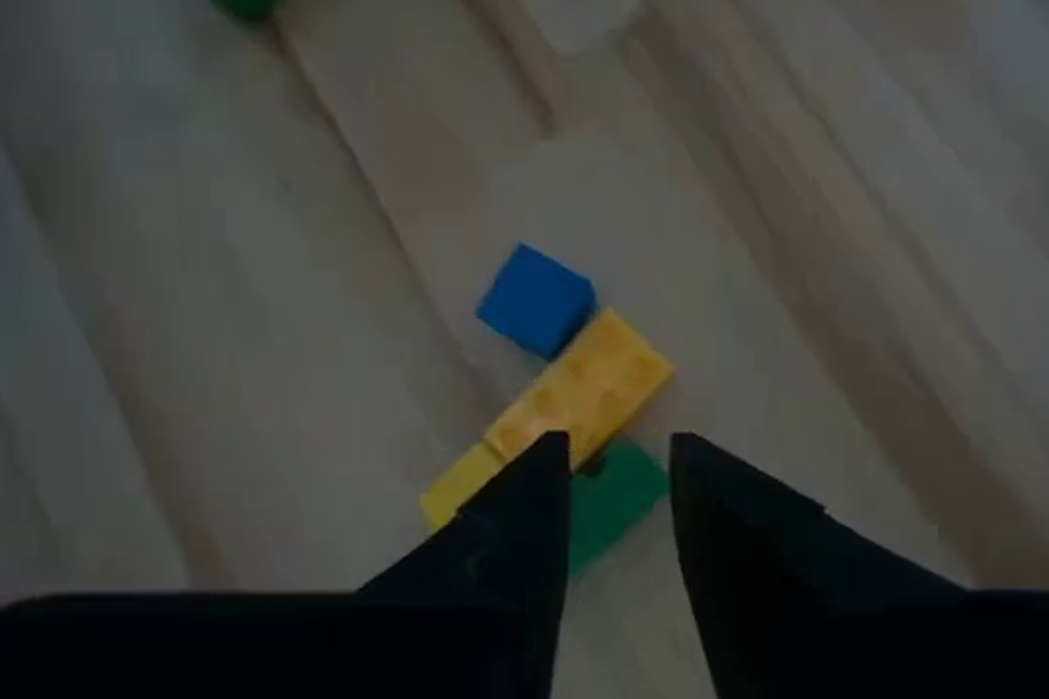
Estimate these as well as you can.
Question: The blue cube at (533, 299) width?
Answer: About 1.4 inches.

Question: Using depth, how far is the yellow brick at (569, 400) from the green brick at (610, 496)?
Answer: About 1.4 inches.

